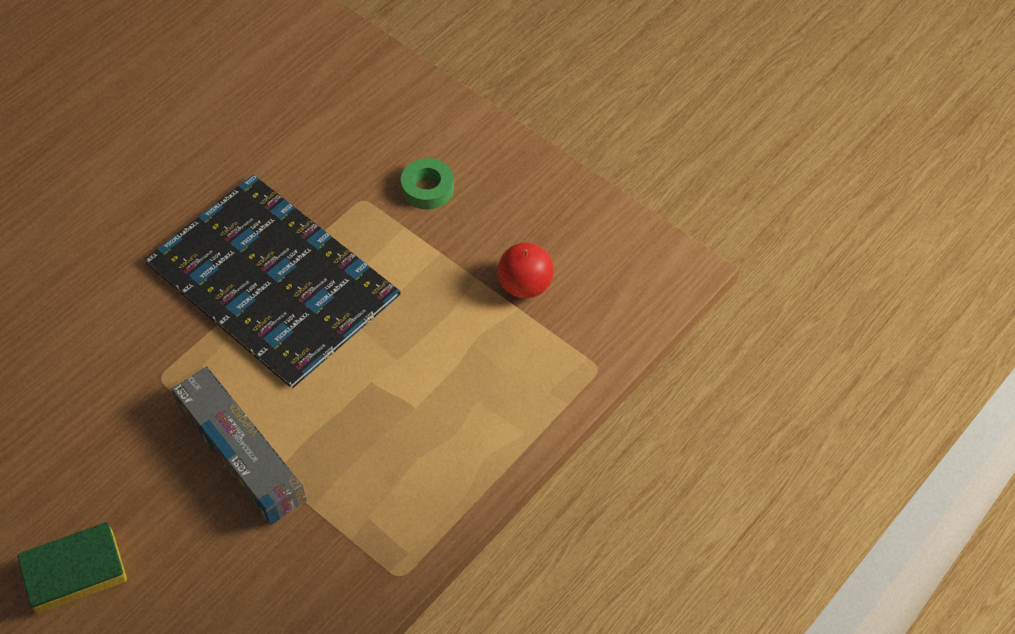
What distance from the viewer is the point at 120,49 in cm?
180.4

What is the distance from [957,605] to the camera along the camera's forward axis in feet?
7.58

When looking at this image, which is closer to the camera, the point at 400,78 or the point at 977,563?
the point at 400,78

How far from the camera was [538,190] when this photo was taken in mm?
1690

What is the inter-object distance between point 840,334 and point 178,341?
4.547ft

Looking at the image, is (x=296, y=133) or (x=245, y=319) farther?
(x=296, y=133)

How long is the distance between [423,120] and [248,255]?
281 mm

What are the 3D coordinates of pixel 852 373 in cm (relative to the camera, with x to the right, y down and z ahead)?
(60.4, 9.9, 253.9)

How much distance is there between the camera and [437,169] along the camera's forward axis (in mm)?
1681

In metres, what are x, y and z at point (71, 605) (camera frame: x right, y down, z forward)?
(-0.425, 0.281, 1.411)

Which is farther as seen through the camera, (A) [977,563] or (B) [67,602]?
(A) [977,563]

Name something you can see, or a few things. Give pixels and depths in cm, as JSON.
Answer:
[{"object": "sponge", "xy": [71, 567], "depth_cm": 140.6}]

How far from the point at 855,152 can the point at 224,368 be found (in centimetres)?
163.3

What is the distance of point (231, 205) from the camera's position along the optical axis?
1.66 metres

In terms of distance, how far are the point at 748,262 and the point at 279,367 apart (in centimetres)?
132.3

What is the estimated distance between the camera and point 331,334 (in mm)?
1569

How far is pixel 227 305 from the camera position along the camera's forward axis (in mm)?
1588

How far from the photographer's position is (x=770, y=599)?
2312 mm
